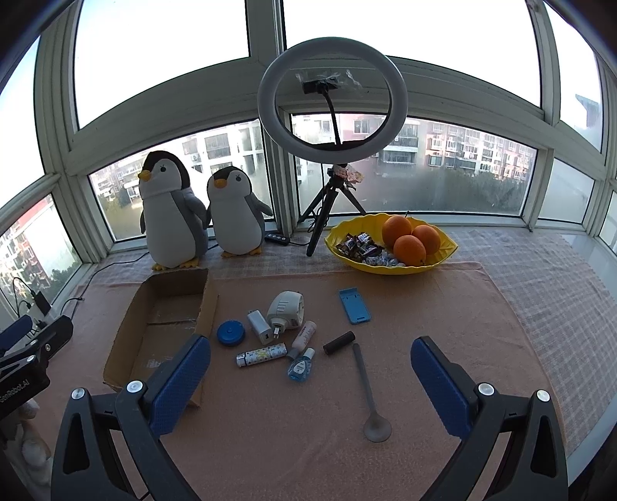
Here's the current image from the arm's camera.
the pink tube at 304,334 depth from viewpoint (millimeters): 364
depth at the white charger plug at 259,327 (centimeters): 36.0
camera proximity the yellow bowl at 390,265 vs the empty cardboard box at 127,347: empty cardboard box
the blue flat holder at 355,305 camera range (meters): 0.421
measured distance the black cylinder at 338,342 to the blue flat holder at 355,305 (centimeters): 9.1
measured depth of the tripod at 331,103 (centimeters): 36.2
